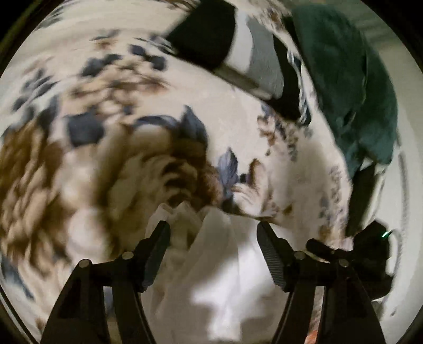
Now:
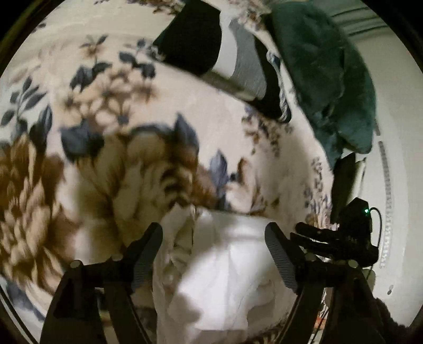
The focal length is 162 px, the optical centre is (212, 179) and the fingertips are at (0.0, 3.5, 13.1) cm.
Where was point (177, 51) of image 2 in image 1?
[189, 45]
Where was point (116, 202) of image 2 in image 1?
[113, 192]
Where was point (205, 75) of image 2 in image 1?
[218, 70]
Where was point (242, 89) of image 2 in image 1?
[257, 86]
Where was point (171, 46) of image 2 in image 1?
[183, 40]
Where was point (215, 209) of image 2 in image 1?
[220, 210]
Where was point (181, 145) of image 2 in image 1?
[188, 140]
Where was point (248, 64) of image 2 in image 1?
[265, 62]
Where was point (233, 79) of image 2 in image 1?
[248, 75]
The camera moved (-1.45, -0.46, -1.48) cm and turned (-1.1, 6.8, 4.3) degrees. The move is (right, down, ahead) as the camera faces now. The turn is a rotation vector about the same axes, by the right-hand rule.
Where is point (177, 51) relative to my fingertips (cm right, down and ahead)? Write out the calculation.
In image 1: (189, 45)
Lens distortion: large, but it has little effect on this depth
With the camera's turn undone = (189, 45) rotated by (1.1, -6.8, -4.3) degrees = (158, 39)
Disparity in x = 158 - 177 = -19 px
Pixels from centre = 158 - 212 = -54 px
Depth = (focal length * move right - pixels from centre * move ahead) / disparity = (162 * (-1.45) - (-54) * (-1.48)) / (-19) = (-234.9 - 79.92) / (-19) = -314.82 / (-19) = 16.6 cm
Right of the camera ~ -4.7 cm
Down from the camera ~ -17.3 cm
Offset = (right, down, depth) - fingertips = (-4.7, -17.3, 16.6) - (0.0, 3.5, 13.1) = (-4.7, -20.8, 3.5) cm
Is that point where the fingertips would close? no
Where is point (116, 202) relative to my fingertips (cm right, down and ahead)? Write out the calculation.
In image 1: (113, 192)
Lens distortion: large, but it has little effect on this depth
With the camera's turn undone = (113, 192) rotated by (1.1, -6.8, -4.3) degrees = (86, 199)
Disparity in x = 86 - 116 = -30 px
Pixels from centre = 86 - 212 = -126 px
Depth = (focal length * move right - pixels from centre * move ahead) / disparity = (162 * (-1.45) - (-126) * (-1.48)) / (-30) = (-234.9 - 186.48) / (-30) = -421.38 / (-30) = 14.0 cm
Right of the camera ~ -9.5 cm
Down from the camera ~ 2.3 cm
Offset = (right, down, depth) - fingertips = (-9.5, 2.3, 14.0) - (0.0, 3.5, 13.1) = (-9.5, -1.2, 0.9) cm
Is that point where the fingertips would close? no
